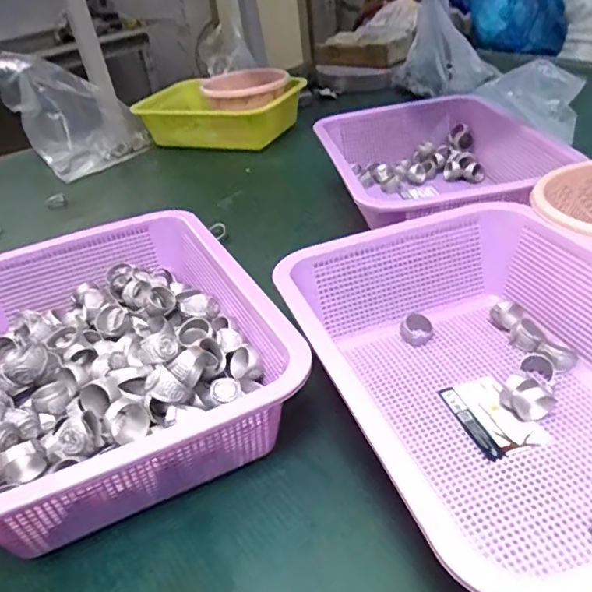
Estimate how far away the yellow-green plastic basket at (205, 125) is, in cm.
95.2
